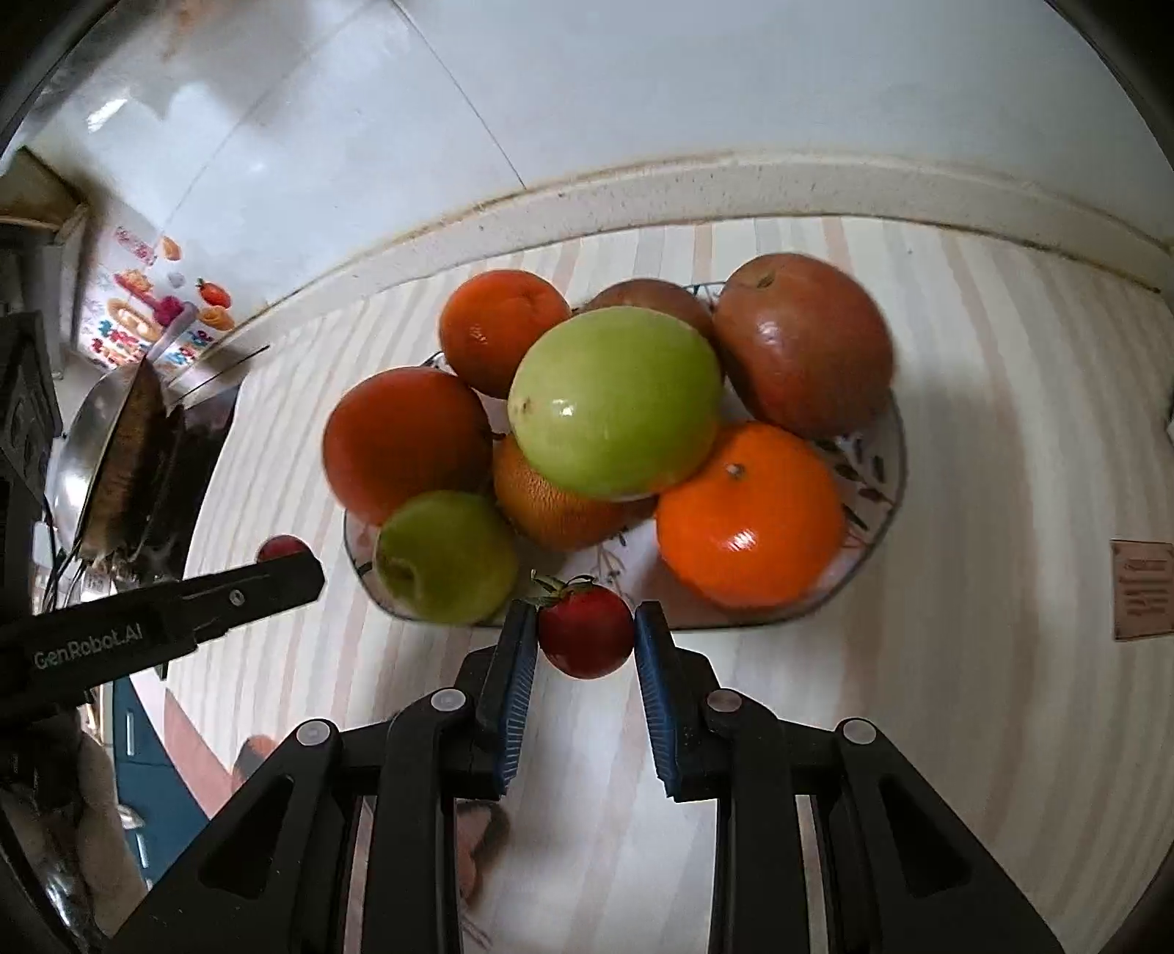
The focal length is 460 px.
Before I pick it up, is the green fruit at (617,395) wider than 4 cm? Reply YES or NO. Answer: YES
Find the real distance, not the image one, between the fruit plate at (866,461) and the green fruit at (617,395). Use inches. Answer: 4
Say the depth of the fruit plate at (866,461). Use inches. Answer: 6
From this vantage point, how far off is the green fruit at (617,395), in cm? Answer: 11
